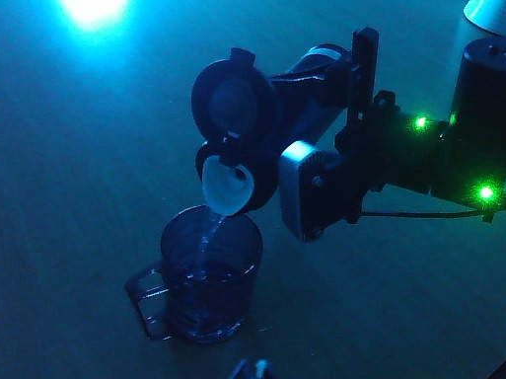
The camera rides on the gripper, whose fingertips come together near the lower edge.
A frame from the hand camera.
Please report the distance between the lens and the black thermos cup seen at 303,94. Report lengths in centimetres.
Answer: 32.7 centimetres or so.
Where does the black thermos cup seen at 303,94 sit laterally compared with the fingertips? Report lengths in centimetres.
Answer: Roughly 1.2 centimetres to the right.
